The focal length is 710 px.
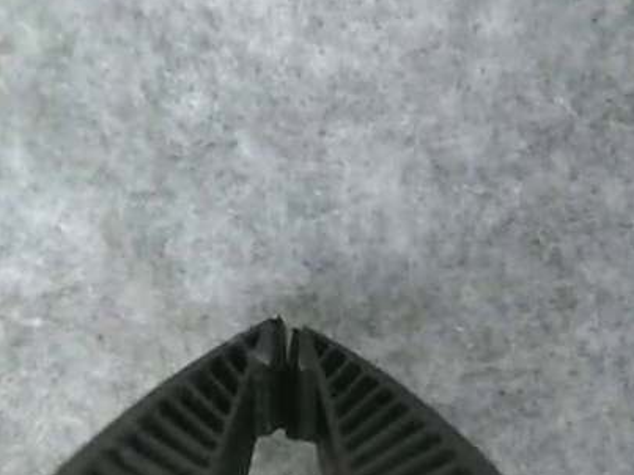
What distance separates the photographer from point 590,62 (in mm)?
128

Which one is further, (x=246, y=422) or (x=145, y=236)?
(x=145, y=236)

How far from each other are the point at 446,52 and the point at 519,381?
0.200 ft

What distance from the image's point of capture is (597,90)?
0.128 metres

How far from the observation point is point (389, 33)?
0.422 feet

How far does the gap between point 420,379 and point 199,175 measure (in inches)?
2.12

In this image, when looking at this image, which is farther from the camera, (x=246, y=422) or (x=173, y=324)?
(x=173, y=324)

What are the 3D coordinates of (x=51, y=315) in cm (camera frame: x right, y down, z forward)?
(-4.6, 1.4, 12.6)

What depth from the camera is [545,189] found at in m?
0.127

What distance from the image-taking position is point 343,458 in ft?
0.303

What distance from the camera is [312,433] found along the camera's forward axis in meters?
0.111

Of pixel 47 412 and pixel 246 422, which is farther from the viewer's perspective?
pixel 47 412

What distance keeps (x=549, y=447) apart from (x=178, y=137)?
86 millimetres

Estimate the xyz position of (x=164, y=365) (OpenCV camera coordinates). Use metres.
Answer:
(-0.027, 0.022, 0.126)

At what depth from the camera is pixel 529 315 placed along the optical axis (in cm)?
12.6

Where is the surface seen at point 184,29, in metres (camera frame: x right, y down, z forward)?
(-0.024, -0.038, 0.129)

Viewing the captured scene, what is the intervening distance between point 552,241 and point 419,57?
0.041 metres

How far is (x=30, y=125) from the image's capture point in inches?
5.00

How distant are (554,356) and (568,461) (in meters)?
0.019

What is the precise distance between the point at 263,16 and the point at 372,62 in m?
0.021

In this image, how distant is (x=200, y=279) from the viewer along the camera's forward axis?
126mm
